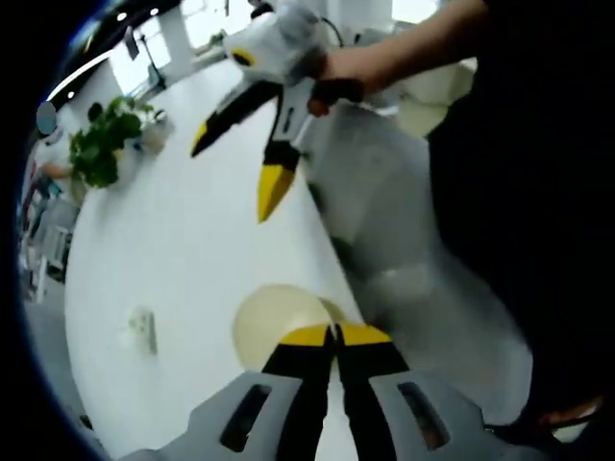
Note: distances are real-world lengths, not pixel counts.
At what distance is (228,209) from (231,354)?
248 mm

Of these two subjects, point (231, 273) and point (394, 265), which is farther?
point (231, 273)

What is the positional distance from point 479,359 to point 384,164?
23.8 centimetres

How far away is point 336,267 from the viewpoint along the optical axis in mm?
288

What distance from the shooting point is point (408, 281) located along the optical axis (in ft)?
0.740

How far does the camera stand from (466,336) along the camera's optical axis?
0.148 m

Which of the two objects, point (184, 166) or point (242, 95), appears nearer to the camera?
point (242, 95)

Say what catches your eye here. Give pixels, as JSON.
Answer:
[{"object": "plant", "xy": [104, 146]}, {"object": "white paper cup", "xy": [276, 319]}]

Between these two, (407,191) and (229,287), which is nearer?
(407,191)

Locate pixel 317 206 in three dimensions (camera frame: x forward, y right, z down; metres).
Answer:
(0.346, -0.018, -0.051)

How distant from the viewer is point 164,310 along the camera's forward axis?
0.260m

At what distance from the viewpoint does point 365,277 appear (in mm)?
284

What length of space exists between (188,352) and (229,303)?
12.0 cm

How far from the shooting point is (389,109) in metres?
0.746

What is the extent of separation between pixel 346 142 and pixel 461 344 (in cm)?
28.6

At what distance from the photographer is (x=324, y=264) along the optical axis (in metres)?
0.291

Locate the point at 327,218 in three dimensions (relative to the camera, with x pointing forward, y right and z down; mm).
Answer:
(333, -2, -29)

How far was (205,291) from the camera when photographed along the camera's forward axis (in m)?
0.277
